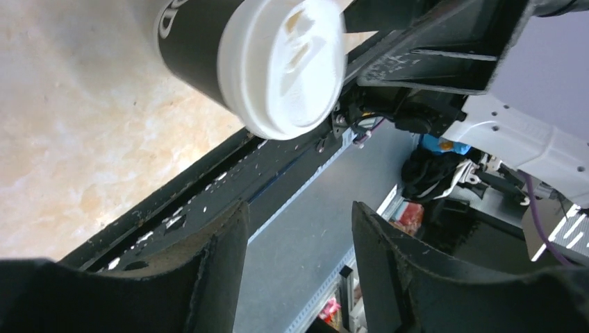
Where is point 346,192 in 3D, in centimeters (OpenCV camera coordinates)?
(9.2, 5.1, 59.5)

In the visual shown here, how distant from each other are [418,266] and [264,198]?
33.4 centimetres

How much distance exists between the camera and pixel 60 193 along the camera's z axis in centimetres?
20.9

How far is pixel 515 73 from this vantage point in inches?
24.15

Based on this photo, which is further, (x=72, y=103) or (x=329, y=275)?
(x=329, y=275)

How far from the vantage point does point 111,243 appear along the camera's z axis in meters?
0.26

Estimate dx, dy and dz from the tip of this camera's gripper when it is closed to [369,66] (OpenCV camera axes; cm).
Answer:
(4.4, -8.2, 3.8)

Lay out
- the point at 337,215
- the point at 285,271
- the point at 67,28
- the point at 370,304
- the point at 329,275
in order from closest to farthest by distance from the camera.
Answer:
the point at 370,304, the point at 67,28, the point at 285,271, the point at 337,215, the point at 329,275

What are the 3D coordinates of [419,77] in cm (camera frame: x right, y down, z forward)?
(7.9, -5.8, 19.5)

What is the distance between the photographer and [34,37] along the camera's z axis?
169 millimetres

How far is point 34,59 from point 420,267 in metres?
0.23

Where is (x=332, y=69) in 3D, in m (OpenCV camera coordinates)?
(0.021, -0.061, 0.188)

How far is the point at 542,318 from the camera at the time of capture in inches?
1.44

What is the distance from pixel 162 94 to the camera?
9.40 inches

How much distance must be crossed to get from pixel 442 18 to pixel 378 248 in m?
0.14

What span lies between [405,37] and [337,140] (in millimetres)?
311

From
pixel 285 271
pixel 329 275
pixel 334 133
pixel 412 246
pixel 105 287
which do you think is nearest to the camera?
pixel 105 287

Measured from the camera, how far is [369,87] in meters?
0.45

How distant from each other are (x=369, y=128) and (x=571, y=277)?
53.4cm

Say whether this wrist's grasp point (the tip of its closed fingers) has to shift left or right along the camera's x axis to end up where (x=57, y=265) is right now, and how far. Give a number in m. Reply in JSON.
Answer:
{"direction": "left", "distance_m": 0.030}

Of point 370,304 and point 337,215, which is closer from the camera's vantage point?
point 370,304

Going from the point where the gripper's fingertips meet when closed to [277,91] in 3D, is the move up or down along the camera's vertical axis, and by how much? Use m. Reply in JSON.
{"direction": "up", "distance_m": 0.058}

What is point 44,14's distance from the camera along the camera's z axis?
168mm

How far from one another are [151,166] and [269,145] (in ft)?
0.47

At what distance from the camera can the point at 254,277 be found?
17.69 inches

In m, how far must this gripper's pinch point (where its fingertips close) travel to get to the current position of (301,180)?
0.29

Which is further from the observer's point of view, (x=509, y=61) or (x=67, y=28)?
(x=509, y=61)
